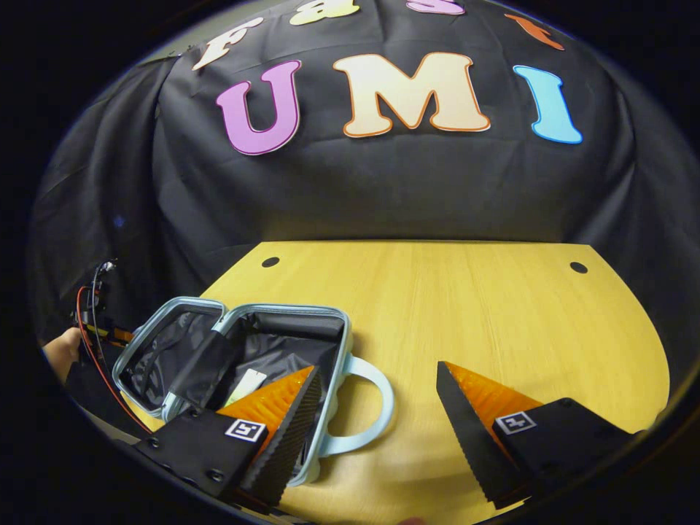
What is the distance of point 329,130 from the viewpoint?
502 mm

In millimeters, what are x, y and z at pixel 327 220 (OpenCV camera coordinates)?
(-66, -137, 663)

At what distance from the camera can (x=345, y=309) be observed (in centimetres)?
46.0

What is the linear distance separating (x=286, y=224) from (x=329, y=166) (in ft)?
0.81

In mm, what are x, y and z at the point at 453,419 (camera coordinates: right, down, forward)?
(54, 97, 89)

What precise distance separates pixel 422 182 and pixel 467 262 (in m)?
0.26

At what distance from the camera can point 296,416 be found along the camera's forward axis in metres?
0.09

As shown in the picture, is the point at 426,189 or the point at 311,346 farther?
the point at 426,189

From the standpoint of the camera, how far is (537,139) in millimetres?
378

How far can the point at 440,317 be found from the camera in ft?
1.29

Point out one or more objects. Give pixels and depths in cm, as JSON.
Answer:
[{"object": "wooden table", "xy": [477, 306], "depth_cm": 39.7}, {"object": "light-blue suitcase", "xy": [344, 337], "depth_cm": 29.8}, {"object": "pale tube", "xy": [244, 382], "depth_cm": 31.7}]

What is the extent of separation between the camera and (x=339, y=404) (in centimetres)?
27.6

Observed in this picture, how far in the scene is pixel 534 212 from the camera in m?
0.50

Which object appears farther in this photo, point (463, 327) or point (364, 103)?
point (364, 103)

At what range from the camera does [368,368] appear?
0.28 m

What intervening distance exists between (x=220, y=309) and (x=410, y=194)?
1.789 feet

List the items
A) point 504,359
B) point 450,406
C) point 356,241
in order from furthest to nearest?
point 356,241
point 504,359
point 450,406

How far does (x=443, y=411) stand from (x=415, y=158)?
592mm
